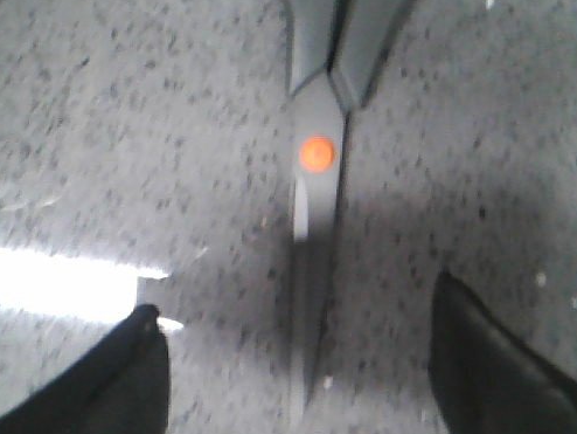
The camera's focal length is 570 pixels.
* **the point at <51, 101> distance from viewpoint:** 17.6 centimeters
* **closer one (the point at <153, 395>, the point at <53, 333>):** the point at <153, 395>
* **camera-to-point at <375, 310> distance:** 18.2 centimeters
* **depth of the point at <197, 339>:** 18.1 centimeters
* **line length the point at <194, 207> to the point at <375, 310>:** 6.5 centimeters
